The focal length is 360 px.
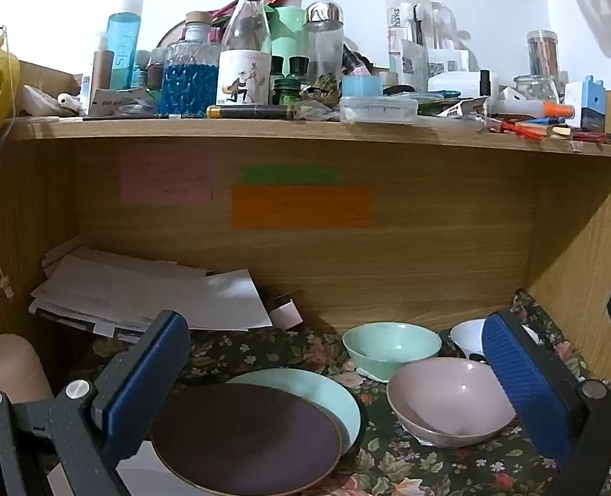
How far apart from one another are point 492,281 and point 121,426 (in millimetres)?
646

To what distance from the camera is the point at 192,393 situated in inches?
16.91

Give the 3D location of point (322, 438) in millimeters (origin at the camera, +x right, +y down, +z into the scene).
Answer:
(14, 209, 349)

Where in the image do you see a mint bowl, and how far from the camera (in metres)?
(391,346), 0.553 metres

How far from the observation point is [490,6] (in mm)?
451

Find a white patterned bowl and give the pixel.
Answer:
[470,337]

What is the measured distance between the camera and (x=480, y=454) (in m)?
0.311

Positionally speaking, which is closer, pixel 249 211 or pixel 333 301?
pixel 249 211

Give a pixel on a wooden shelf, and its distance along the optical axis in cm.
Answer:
[313,131], 28.1 cm

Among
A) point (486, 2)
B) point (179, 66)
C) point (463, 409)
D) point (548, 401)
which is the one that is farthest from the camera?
point (486, 2)

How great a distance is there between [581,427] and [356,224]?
48.9 centimetres

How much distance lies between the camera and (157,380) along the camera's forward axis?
0.086 meters

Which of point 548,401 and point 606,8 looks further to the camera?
point 606,8

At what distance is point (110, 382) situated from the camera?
0.073 meters

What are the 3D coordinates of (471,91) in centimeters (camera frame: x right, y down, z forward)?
(18.5, -17.3, 34.0)

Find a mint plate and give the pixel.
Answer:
(336,398)

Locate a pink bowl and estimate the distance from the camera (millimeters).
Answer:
[449, 401], 404 millimeters

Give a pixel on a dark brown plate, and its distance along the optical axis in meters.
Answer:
(246, 441), 0.360 meters

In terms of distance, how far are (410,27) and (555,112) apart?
0.754 ft

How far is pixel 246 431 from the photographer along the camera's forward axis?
0.374 meters

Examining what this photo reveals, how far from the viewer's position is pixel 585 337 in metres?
0.413

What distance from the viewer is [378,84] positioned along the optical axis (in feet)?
0.890

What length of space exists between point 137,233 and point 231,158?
0.190 metres
